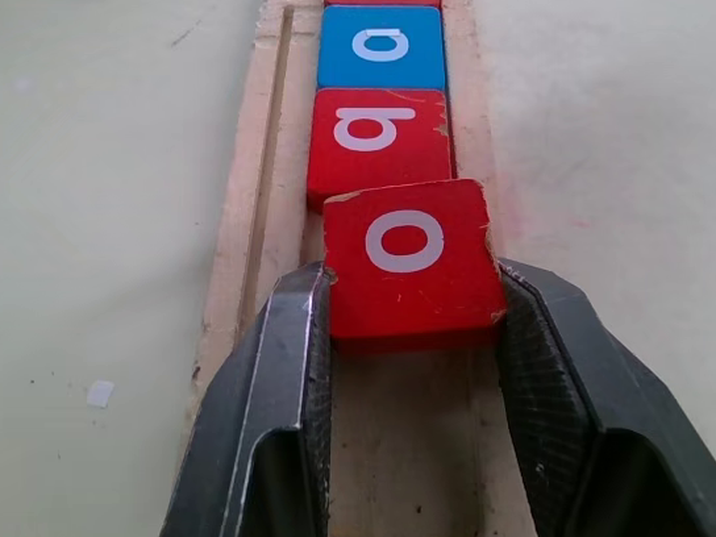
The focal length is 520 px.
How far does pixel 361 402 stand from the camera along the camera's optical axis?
99 mm

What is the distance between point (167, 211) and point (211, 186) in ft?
0.041

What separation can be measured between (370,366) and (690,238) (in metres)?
0.081

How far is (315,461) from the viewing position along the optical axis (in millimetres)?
66

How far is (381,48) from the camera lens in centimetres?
13.4

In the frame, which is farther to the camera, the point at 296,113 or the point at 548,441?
the point at 296,113

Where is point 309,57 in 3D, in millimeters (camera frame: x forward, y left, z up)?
(144, 14, 60)

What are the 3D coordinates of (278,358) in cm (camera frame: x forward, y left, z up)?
(6.8, 1.0, -1.2)

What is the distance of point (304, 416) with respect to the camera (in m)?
0.062

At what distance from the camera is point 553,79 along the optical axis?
0.484 ft

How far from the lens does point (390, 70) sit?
13.0cm

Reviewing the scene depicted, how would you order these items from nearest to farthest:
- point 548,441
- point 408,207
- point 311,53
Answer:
point 548,441 → point 408,207 → point 311,53

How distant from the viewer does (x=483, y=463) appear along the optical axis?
93mm

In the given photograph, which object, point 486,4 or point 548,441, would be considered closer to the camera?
point 548,441

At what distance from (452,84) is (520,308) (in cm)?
7.7

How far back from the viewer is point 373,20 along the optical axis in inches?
5.48

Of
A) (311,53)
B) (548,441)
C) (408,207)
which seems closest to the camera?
(548,441)

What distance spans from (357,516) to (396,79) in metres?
0.098

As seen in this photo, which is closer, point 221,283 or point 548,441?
point 548,441

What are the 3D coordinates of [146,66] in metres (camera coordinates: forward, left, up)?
(0.151, 0.064, 0.061)

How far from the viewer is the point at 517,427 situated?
0.265 ft

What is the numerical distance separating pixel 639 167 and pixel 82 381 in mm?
139

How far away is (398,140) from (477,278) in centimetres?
4.4
